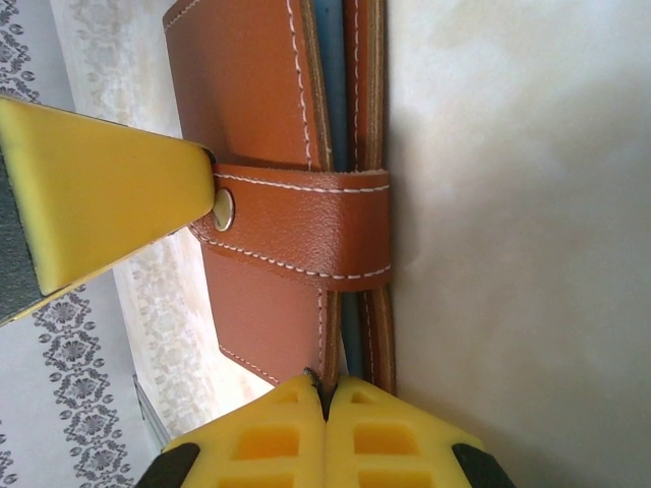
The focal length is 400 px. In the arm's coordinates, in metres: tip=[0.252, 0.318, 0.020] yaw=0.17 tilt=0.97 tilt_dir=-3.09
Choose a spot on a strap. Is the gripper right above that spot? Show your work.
Strap: at (305, 229)
Going straight down, the gripper lands at: (365, 381)
Error right in the image ≈ 0.001 m
Error up in the image ≈ 0.042 m
Image right, in the arm's axes = (cos(yaw), sin(yaw)) = (cos(0.17), sin(0.17)) = (0.986, 0.169)
Image up, in the arm's axes = (-sin(yaw), cos(yaw)) = (-0.169, 0.986)
Move = error right * image right + error up * image up = 0.001 * (0.986, 0.169) + 0.042 * (-0.169, 0.986) = (-0.006, 0.042) m
Goal = tip + move = (0.252, 0.318) + (-0.006, 0.042) = (0.246, 0.360) m
Length of the move = sqrt((-0.006)^2 + 0.042^2) = 0.042 m
Lined up (within 0.02 m)? 0.042 >= 0.02, so no
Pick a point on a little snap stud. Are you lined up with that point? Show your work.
Little snap stud: at (223, 210)
Going straight down, the gripper lands at: (365, 381)
Error right in the image ≈ -0.026 m
Error up in the image ≈ 0.041 m
Image right, in the arm's axes = (cos(yaw), sin(yaw)) = (cos(0.17), sin(0.17)) = (0.986, 0.169)
Image up, in the arm's axes = (-sin(yaw), cos(yaw)) = (-0.169, 0.986)
Move = error right * image right + error up * image up = -0.026 * (0.986, 0.169) + 0.041 * (-0.169, 0.986) = (-0.033, 0.036) m
Goal = tip + move = (0.252, 0.318) + (-0.033, 0.036) = (0.219, 0.354) m
Length of the move = sqrt((-0.033)^2 + 0.036^2) = 0.049 m
Lined up (within 0.02 m)? 0.049 >= 0.02, so no
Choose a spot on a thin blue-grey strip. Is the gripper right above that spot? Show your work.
Thin blue-grey strip: at (336, 102)
Going straight down, the gripper lands at: (365, 381)
Error right in the image ≈ -0.001 m
Error up in the image ≈ 0.065 m
Image right, in the arm's axes = (cos(yaw), sin(yaw)) = (cos(0.17), sin(0.17)) = (0.986, 0.169)
Image up, in the arm's axes = (-sin(yaw), cos(yaw)) = (-0.169, 0.986)
Move = error right * image right + error up * image up = -0.001 * (0.986, 0.169) + 0.065 * (-0.169, 0.986) = (-0.012, 0.064) m
Goal = tip + move = (0.252, 0.318) + (-0.012, 0.064) = (0.240, 0.382) m
Length of the move = sqrt((-0.012)^2 + 0.064^2) = 0.065 m
Lined up (within 0.02 m)? 0.065 >= 0.02, so no
